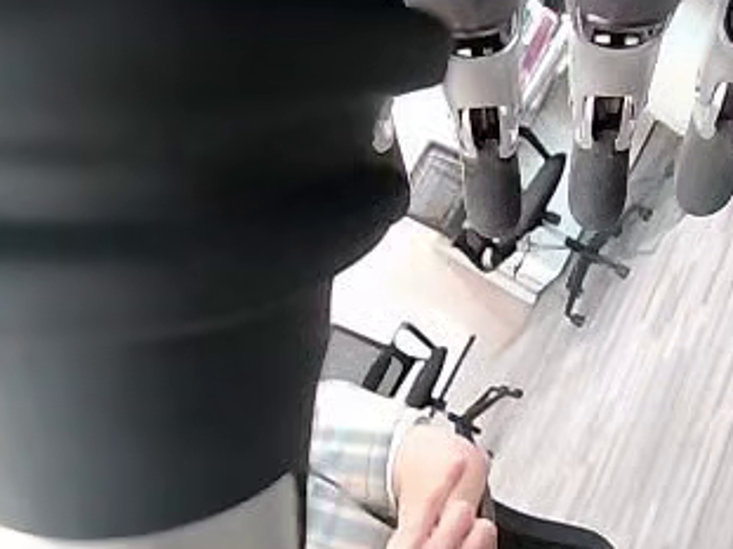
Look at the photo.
Along the viewing axis, pixel (715, 543) lies beyond pixel (232, 418) by 137 cm.
The distance from the camera to pixel (175, 302) is 6 cm.
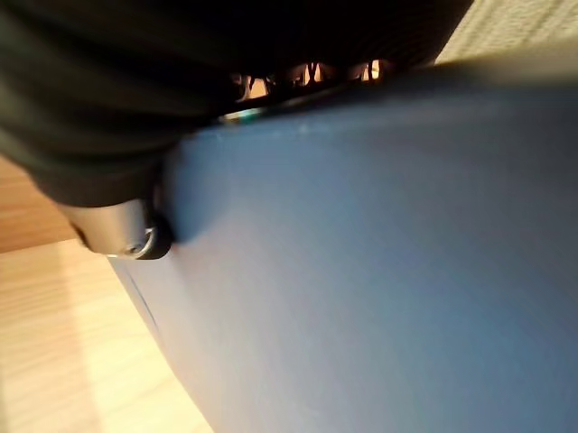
Along the viewing axis, pixel (262, 366) lies beyond pixel (439, 271) by 5 cm.
The distance from the camera to pixel (163, 149) is 8 cm.
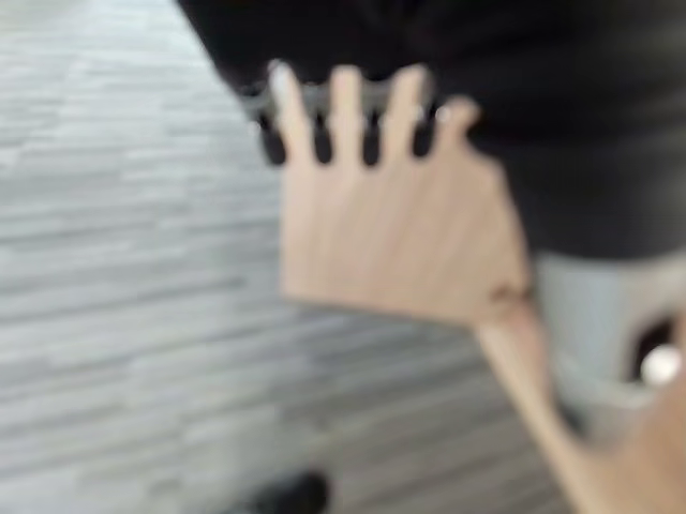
Along the viewing axis, pixel (274, 175) lies beyond pixel (93, 235) by 18 cm.
The distance from the camera to pixel (434, 73) is 7 cm.
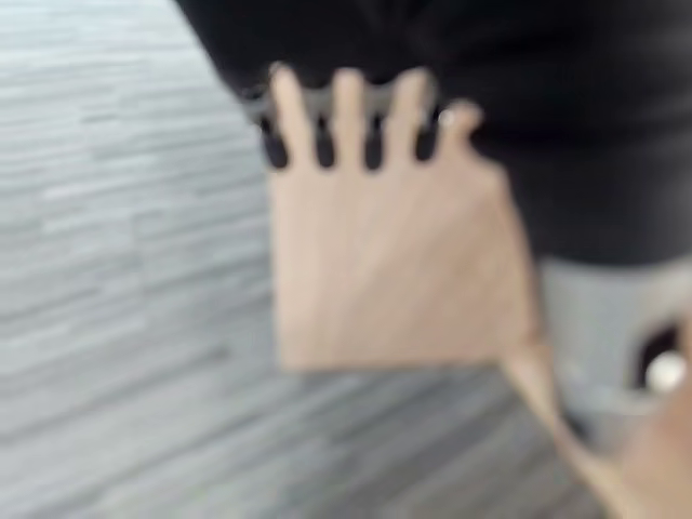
Along the viewing axis, pixel (160, 198) lies beyond pixel (193, 355) by 17 cm.
The distance from the camera to pixel (382, 452) is 43 cm.
